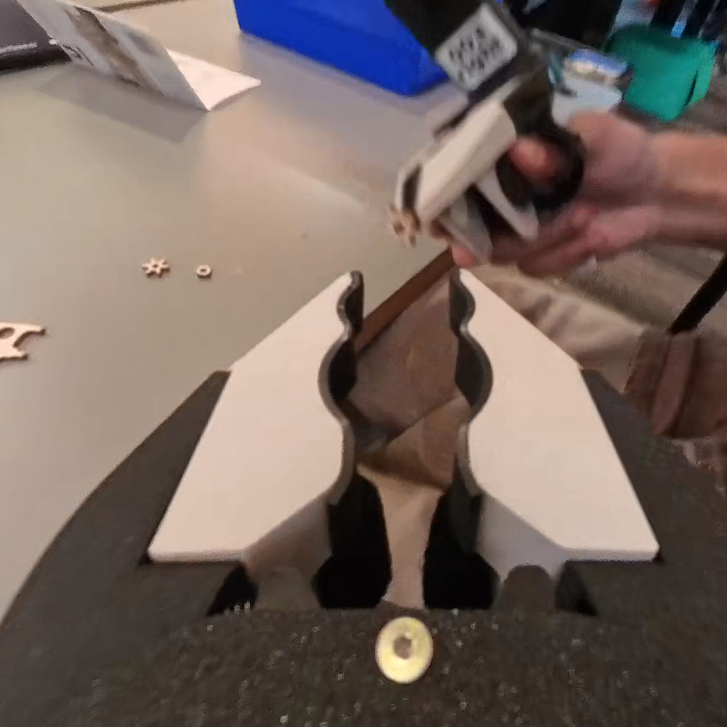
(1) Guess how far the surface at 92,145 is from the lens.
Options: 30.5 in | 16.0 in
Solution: 16.0 in
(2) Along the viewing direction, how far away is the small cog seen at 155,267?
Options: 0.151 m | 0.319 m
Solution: 0.319 m
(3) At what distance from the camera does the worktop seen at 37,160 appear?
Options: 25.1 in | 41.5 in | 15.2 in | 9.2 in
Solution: 15.2 in
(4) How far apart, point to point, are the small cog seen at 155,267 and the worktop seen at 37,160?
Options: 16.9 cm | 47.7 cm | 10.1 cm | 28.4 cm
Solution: 16.9 cm
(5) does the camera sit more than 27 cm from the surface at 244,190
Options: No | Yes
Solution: Yes
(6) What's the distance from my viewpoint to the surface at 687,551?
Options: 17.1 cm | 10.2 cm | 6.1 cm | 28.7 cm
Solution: 6.1 cm
